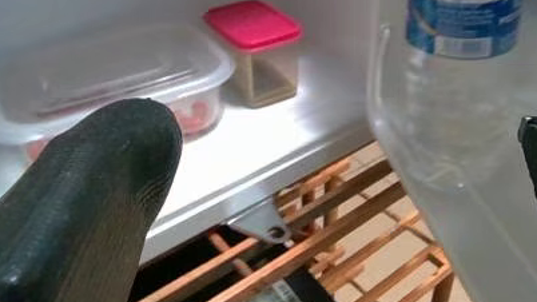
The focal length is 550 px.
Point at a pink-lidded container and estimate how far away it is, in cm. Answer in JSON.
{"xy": [262, 36], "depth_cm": 47.4}
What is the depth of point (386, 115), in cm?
47.9
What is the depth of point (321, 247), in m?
0.422
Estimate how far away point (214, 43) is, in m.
0.484
